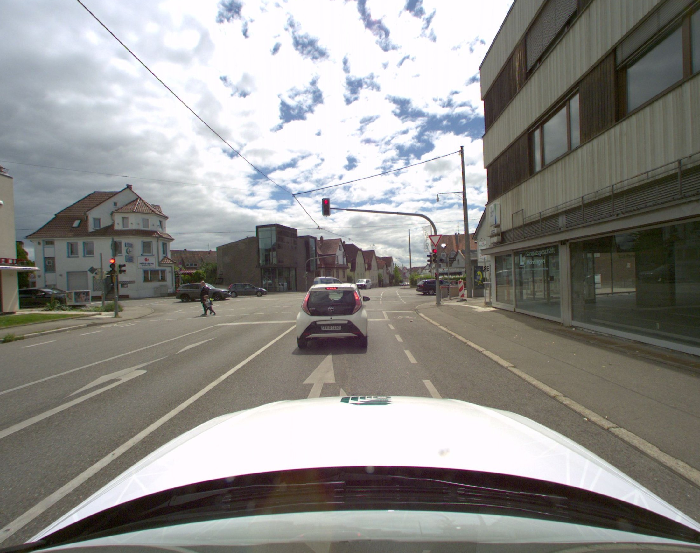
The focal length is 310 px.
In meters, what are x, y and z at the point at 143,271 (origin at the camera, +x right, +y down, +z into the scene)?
(-24.71, -0.60, 38.10)

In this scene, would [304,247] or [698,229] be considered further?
[304,247]

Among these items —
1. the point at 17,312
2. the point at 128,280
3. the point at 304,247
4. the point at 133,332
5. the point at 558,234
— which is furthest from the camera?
the point at 304,247

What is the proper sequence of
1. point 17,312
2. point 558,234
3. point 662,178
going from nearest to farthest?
point 662,178
point 558,234
point 17,312

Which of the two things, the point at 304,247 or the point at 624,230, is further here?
the point at 304,247

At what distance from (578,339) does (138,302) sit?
114 ft

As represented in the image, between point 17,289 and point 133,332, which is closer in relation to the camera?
point 133,332

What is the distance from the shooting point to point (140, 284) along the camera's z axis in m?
37.9

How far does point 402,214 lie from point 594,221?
37.5 ft

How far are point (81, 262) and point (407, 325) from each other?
42.9 m

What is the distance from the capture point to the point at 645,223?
5436 millimetres

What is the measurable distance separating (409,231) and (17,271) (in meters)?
51.9

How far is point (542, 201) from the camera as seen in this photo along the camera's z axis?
9.01 m

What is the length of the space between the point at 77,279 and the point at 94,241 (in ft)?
15.8

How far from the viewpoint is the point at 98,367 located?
20.5 ft

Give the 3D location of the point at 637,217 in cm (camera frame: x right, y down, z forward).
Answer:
(534, -108, 552)

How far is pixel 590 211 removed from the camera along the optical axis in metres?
7.12

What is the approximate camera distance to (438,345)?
23.6 feet

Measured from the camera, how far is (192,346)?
7860 mm

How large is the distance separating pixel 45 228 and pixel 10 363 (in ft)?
137

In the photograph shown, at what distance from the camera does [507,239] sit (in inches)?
462

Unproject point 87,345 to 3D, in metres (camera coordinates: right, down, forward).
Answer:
(-7.54, 1.97, 9.18)

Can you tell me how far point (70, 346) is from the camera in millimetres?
9274
